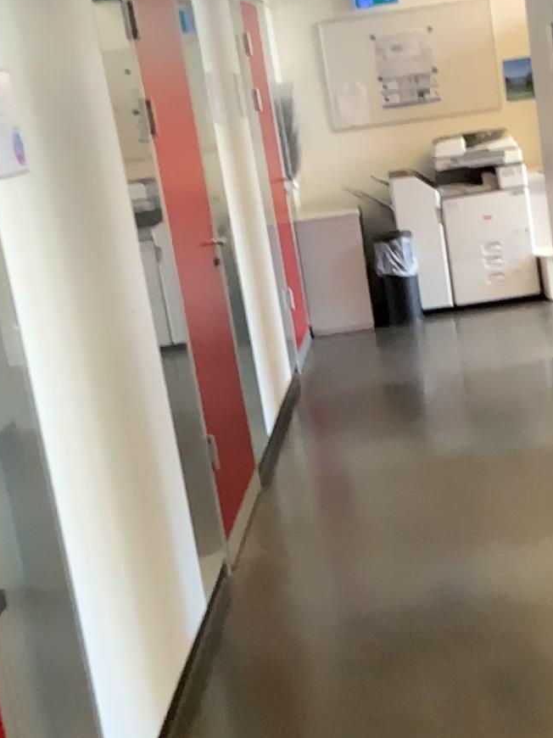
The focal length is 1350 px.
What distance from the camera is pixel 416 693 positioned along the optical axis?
3.52 m

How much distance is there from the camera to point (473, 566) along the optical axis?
4.32 metres

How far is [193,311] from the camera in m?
4.65

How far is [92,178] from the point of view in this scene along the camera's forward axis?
346 cm

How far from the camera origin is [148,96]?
447cm

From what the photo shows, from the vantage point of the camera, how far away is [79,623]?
2920 millimetres
